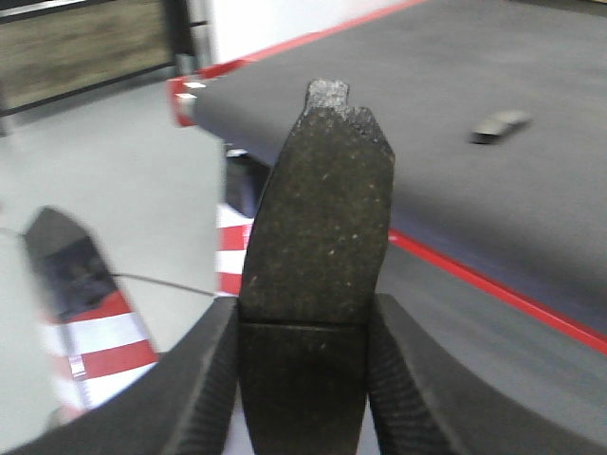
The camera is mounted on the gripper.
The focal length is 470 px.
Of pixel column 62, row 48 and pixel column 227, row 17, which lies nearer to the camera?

pixel column 227, row 17

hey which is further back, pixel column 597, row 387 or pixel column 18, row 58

pixel column 18, row 58

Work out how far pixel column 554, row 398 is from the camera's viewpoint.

roughly 4 feet

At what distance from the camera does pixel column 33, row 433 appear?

roughly 4 feet

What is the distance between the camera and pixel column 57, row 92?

roughly 9 feet

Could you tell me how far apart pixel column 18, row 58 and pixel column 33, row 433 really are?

roughly 7 feet

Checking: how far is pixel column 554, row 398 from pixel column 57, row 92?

roughly 9 feet

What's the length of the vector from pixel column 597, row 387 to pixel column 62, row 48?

roughly 9 feet

